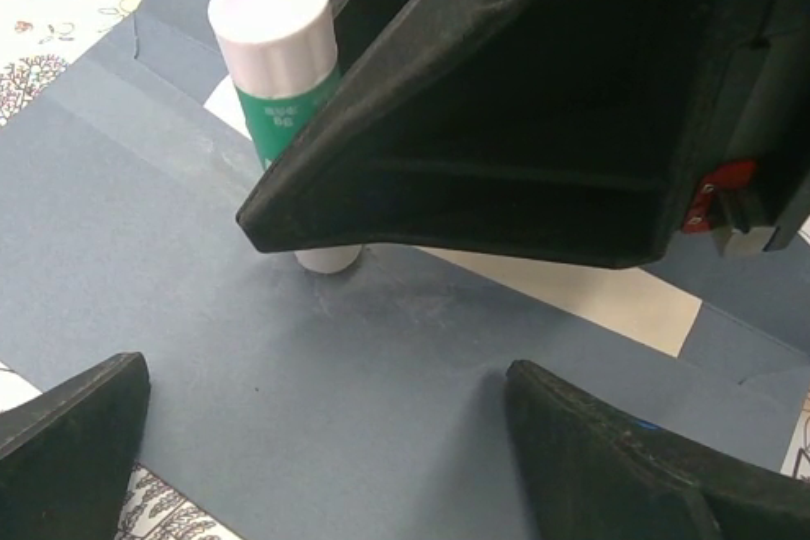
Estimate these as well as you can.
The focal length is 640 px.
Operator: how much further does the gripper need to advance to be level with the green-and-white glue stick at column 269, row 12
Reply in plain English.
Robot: Moving straight along its axis, the tool tip reaches the level of the green-and-white glue stick at column 269, row 12 after 0.018 metres.
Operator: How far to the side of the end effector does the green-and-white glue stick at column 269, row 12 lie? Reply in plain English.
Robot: The lateral offset of the green-and-white glue stick at column 269, row 12 from the gripper fingertips is 0.009 metres left.
